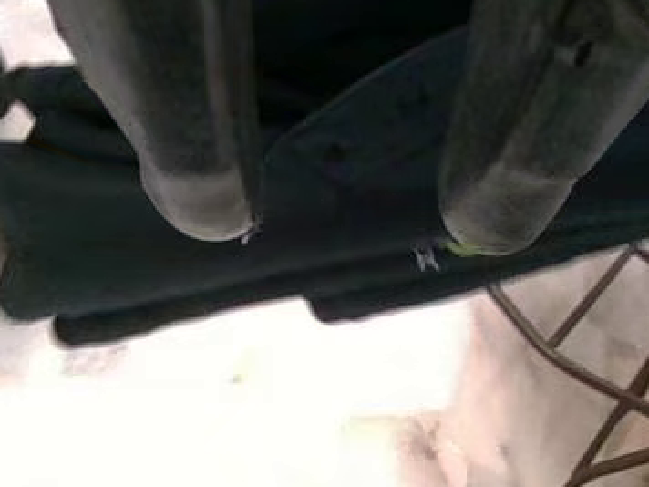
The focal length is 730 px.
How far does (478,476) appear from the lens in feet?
3.74

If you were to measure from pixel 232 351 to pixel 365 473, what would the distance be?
279 millimetres

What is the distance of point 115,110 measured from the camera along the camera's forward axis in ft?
0.24

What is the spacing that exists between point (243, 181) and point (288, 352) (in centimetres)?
82.2

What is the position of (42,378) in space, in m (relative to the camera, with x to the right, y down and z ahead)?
(-0.268, 0.128, 0.679)

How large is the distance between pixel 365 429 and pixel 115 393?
379 millimetres

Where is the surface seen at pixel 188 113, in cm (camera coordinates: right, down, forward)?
(-1.3, -1.3, 7.1)

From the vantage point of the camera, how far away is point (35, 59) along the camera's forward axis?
0.68 metres

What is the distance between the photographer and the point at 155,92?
6.8 centimetres

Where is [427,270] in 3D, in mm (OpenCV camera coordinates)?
(43, 11, 299)

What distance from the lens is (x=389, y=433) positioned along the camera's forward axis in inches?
39.67

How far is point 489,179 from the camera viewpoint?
0.09 metres

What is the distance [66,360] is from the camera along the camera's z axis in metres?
0.70

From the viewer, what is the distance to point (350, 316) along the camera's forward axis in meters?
0.35

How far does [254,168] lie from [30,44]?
677 millimetres

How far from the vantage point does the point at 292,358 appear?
35.41 inches

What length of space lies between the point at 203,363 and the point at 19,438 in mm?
213
